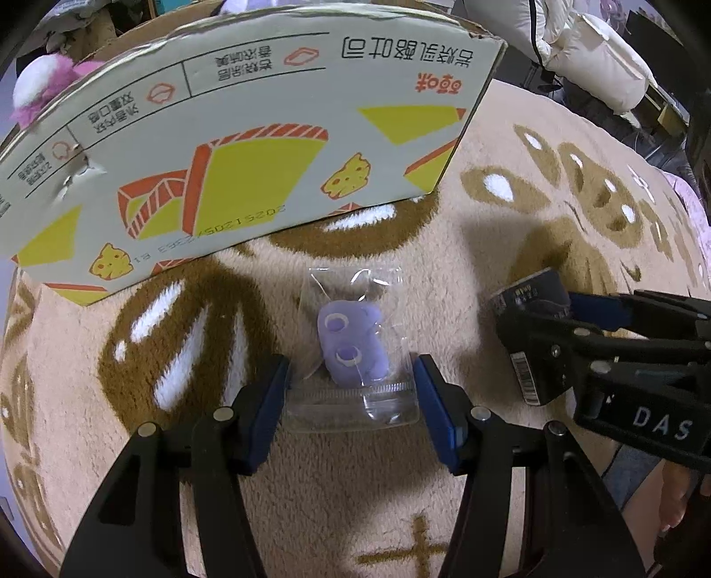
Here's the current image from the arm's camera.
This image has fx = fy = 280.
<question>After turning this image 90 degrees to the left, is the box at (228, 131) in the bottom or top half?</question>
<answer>bottom</answer>
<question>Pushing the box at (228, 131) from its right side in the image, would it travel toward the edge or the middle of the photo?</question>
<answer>the edge</answer>
